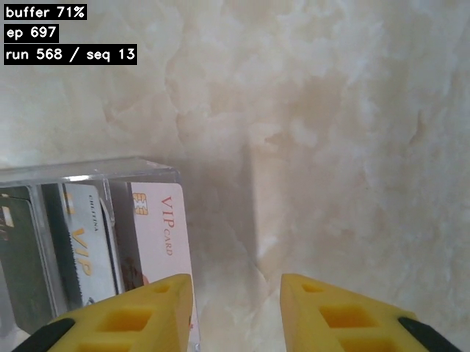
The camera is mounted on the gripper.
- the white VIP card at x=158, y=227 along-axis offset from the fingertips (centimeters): 5.0
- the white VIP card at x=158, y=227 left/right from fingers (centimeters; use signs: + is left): 3.9
